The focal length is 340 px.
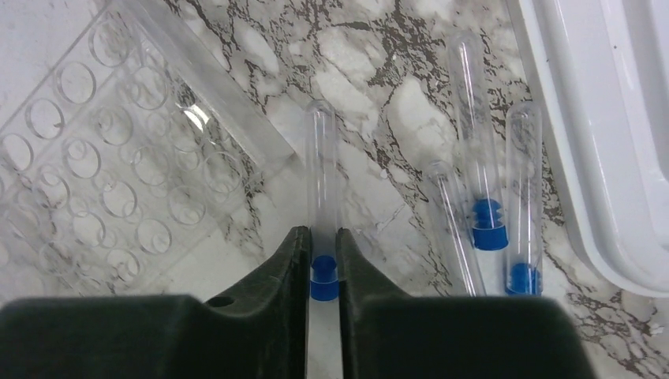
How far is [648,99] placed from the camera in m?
0.119

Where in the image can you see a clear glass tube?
(322, 166)

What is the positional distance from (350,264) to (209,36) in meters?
0.112

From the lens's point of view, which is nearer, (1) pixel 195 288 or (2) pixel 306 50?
(2) pixel 306 50

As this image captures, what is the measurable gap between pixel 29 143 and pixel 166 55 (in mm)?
82

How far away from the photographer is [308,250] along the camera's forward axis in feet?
0.401

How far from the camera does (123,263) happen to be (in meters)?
0.167

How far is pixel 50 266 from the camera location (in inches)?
6.78

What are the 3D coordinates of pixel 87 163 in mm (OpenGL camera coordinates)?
(-117, 13, -159)

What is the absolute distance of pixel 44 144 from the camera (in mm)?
159

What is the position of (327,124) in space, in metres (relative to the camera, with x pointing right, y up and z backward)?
(-0.004, 0.028, -0.144)

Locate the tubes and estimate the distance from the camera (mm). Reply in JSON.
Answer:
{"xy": [525, 189], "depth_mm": 140}

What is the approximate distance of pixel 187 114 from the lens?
5.89 inches

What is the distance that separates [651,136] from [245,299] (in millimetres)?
148

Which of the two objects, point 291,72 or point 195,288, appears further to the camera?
point 195,288

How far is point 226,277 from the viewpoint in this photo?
0.533ft

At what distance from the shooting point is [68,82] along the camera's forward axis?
15.3 centimetres

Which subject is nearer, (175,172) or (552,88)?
(552,88)
